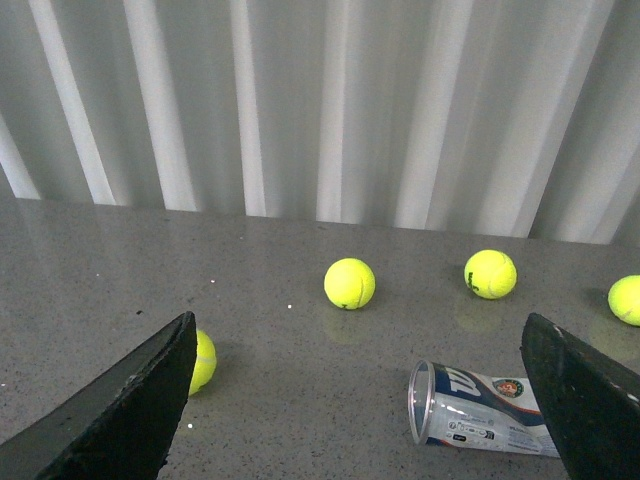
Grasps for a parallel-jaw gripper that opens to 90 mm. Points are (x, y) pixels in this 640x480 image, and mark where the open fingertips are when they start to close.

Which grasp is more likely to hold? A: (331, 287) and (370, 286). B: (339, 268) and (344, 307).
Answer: B

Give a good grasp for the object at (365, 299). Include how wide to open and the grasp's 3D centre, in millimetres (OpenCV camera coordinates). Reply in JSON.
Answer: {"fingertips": [[318, 285], [380, 287]], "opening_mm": 84, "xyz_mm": [41, 55, 541]}

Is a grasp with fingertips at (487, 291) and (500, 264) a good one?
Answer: Yes

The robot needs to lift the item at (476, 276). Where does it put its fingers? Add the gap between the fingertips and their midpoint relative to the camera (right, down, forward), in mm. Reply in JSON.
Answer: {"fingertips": [[462, 272], [520, 280]], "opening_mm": 81, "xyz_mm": [249, 44, 578]}

